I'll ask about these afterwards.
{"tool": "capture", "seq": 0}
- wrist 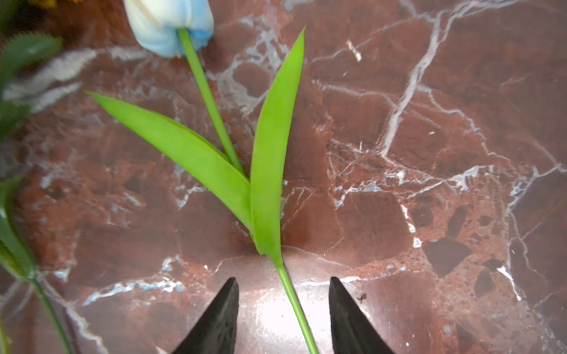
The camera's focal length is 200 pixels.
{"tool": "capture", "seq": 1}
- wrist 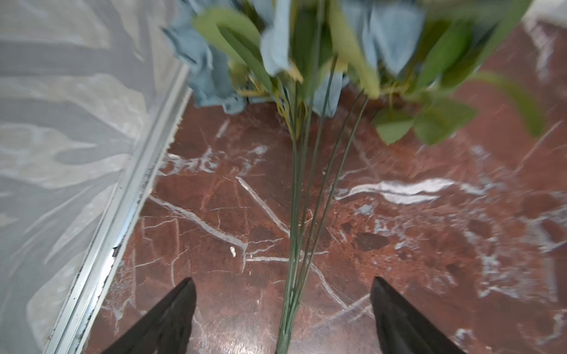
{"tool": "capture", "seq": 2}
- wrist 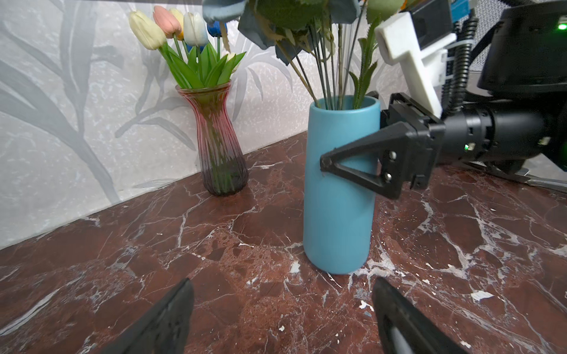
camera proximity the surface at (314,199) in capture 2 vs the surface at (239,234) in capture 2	the surface at (314,199) in capture 2
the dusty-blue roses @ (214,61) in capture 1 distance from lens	140 mm
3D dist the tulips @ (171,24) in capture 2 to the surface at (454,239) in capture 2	568 mm
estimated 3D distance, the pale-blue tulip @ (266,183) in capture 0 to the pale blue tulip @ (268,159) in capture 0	11 mm
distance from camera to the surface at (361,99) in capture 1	187 mm
